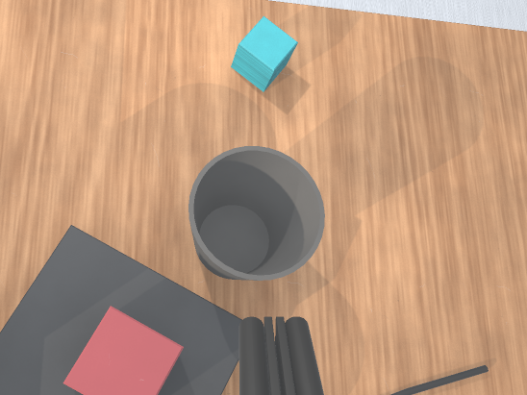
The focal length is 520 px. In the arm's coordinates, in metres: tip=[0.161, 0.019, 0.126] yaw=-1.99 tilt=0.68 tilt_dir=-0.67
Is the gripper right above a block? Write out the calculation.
Block: at (124, 365)
Where the gripper would land if lowered straight down: (194, 352)
Error right in the image: about -0.043 m
Error up in the image: about -0.007 m
Image right, in the arm's axes = (cos(yaw), sin(yaw)) = (cos(-1.99), sin(-1.99)) = (-0.407, -0.913)
Image up, in the arm's axes = (-sin(yaw), cos(yaw)) = (0.913, -0.407)
Move = error right * image right + error up * image up = -0.043 * (-0.407, -0.913) + (-0.007) * (0.913, -0.407) = (0.011, 0.042) m
Goal = tip + move = (0.161, 0.019) + (0.011, 0.042) = (0.172, 0.061) m
Distance to move = sqrt(0.011^2 + 0.042^2) = 0.043 m
Lined up (within 0.02 m)? 0.043 >= 0.02, so no
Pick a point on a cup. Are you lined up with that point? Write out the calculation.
Cup: at (255, 214)
Where the gripper would land if lowered straight down: (194, 352)
Error right in the image: about 0.047 m
Error up in the image: about 0.100 m
Image right, in the arm's axes = (cos(yaw), sin(yaw)) = (cos(-1.99), sin(-1.99)) = (-0.407, -0.913)
Image up, in the arm's axes = (-sin(yaw), cos(yaw)) = (0.913, -0.407)
Move = error right * image right + error up * image up = 0.047 * (-0.407, -0.913) + 0.100 * (0.913, -0.407) = (0.072, -0.084) m
Goal = tip + move = (0.161, 0.019) + (0.072, -0.084) = (0.233, -0.065) m
Distance to move = sqrt(0.072^2 + (-0.084)^2) = 0.111 m
Lined up (within 0.02 m)? 0.111 >= 0.02, so no
